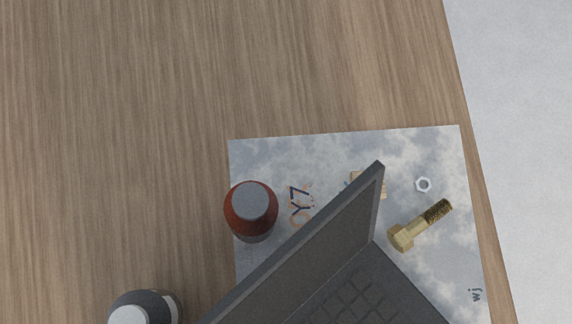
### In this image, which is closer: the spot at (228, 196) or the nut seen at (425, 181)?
the spot at (228, 196)

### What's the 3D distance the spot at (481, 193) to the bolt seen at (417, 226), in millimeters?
roughly 91 millimetres

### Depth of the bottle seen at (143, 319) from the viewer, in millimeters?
roughly 407 millimetres

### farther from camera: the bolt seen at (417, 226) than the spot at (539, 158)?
nope

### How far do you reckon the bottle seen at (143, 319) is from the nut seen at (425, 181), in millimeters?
roughly 324 millimetres

